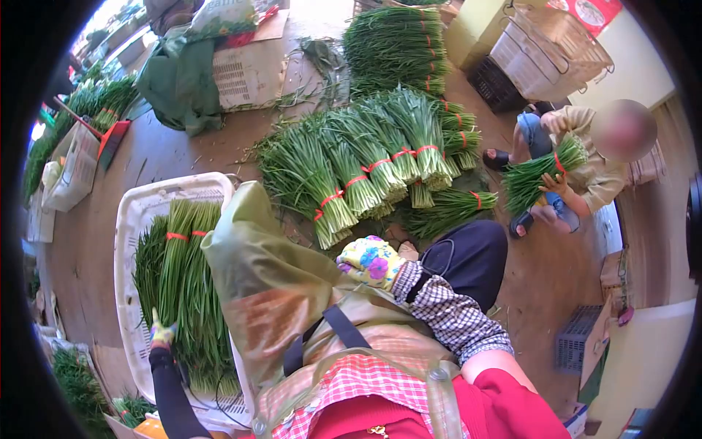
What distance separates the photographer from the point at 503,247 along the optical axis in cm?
43.1

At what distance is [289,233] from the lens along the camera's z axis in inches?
32.62

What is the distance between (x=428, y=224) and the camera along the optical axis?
899mm

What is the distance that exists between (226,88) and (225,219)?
824 millimetres

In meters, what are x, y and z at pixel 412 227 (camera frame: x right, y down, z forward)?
(0.204, -0.005, 0.906)

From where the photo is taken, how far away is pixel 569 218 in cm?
75.1

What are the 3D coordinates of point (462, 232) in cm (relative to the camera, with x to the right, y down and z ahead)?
(23.0, 0.9, 48.0)

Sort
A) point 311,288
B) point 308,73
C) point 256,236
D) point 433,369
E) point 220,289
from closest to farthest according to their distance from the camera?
point 433,369
point 220,289
point 256,236
point 311,288
point 308,73

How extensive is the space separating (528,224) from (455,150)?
2.096 feet

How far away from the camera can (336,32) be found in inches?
45.06

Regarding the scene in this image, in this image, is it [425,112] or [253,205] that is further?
[425,112]

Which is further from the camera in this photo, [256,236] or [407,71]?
[407,71]

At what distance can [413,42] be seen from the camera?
0.905 metres

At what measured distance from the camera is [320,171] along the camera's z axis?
2.510 ft

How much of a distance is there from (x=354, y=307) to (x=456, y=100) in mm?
1478

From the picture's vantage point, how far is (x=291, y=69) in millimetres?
1038

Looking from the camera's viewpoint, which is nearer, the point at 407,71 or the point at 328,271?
the point at 328,271

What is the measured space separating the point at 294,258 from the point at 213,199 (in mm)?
351

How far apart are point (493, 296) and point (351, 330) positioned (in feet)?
1.115

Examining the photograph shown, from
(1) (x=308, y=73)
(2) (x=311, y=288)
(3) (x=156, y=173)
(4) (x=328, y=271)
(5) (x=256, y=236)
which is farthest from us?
(1) (x=308, y=73)

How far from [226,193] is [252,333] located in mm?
321

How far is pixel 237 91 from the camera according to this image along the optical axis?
776mm

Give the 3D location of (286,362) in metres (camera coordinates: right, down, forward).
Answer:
(-0.117, 0.205, 0.286)
